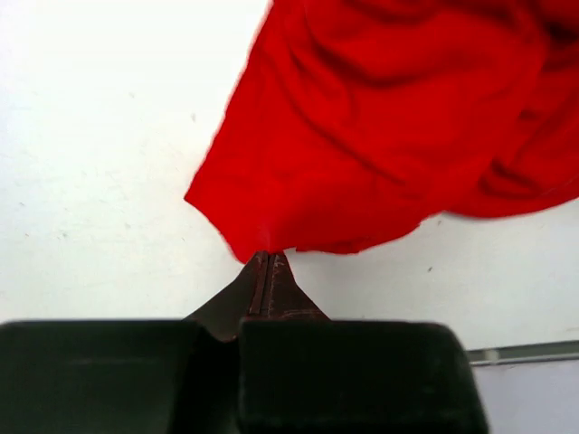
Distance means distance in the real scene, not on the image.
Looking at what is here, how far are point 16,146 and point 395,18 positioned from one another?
28.3 cm

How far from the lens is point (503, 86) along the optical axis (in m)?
0.179

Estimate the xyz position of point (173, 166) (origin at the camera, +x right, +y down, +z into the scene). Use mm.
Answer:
(-81, -40, 262)

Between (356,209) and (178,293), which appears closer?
(356,209)

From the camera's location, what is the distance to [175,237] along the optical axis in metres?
0.273

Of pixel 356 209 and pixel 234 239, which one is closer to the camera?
pixel 356 209

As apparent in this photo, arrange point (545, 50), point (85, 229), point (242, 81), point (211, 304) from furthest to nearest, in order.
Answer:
point (85, 229) > point (242, 81) > point (545, 50) > point (211, 304)

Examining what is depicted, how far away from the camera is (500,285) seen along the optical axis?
0.253 meters

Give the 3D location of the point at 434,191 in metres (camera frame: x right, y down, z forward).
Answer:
(0.087, -0.017, 0.203)

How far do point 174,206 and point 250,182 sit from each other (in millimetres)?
64

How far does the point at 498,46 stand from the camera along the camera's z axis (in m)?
0.170

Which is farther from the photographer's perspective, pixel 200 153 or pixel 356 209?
pixel 200 153

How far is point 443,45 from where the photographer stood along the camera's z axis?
7.04 inches

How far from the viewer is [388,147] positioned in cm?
19.9

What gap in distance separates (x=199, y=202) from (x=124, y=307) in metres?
0.113

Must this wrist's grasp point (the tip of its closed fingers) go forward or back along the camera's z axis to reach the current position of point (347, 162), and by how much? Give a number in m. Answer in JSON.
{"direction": "forward", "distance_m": 0.067}

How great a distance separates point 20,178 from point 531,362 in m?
0.415

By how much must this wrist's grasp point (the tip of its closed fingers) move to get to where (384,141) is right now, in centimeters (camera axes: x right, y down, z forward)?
(6.2, -6.1, 5.0)

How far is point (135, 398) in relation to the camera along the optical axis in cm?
3.0

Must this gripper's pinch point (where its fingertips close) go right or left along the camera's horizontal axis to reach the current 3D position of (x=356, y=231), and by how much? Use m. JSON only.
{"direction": "right", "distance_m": 0.053}

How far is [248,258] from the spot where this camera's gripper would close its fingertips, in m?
0.111

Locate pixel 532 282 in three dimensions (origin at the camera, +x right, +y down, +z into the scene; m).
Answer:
(0.178, 0.044, 0.251)

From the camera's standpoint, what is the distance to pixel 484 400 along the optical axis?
26.6 centimetres

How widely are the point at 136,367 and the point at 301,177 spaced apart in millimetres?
205

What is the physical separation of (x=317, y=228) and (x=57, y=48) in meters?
0.227

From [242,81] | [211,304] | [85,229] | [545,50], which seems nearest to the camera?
[211,304]

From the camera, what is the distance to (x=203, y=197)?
0.853 ft
